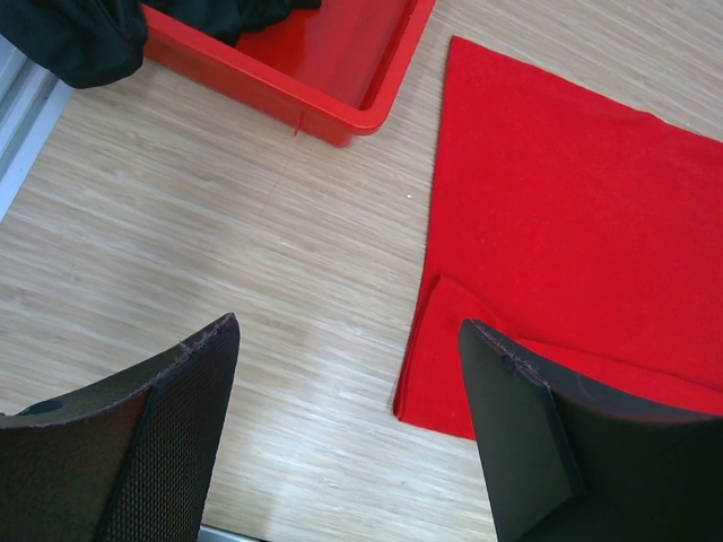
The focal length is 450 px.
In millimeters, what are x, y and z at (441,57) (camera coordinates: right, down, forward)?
(75, -208, 423)

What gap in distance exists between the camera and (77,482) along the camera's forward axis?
6.0 cm

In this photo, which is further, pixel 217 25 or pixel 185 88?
pixel 185 88

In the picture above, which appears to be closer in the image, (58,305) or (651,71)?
(58,305)

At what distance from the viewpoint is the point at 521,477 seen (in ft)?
0.320

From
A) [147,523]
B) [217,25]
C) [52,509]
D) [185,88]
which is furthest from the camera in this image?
[185,88]

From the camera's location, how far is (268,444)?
1.107 ft

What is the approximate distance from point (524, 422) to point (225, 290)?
0.289 m

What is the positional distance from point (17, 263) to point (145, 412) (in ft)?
1.041

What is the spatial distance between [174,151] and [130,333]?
0.146 meters

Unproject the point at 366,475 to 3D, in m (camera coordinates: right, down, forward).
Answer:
(0.003, 0.161, 0.350)

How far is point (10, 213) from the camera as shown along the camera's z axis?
1.049ft

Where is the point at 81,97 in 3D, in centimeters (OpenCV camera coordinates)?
(-21.9, -13.7, 34.2)

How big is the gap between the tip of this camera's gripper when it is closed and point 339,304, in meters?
0.216

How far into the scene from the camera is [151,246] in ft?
1.111

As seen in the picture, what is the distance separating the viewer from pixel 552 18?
1.514 feet

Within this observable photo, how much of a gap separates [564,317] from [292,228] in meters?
0.261

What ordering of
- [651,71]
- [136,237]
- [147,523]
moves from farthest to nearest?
1. [651,71]
2. [136,237]
3. [147,523]

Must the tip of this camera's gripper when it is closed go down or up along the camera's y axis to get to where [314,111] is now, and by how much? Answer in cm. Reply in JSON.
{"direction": "up", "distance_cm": 13.1}

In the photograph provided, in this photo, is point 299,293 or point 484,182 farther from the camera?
point 484,182

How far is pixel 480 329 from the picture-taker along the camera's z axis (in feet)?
0.431

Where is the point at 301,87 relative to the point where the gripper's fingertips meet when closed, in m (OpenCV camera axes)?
(-0.039, -0.146, 0.153)

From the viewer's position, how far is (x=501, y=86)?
432mm

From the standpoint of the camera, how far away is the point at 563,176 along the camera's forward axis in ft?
1.420

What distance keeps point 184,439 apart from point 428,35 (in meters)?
0.432

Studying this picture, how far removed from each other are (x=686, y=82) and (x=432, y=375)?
0.444m

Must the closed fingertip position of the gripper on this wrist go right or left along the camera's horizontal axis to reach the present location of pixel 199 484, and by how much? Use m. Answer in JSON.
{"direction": "left", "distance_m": 0.037}
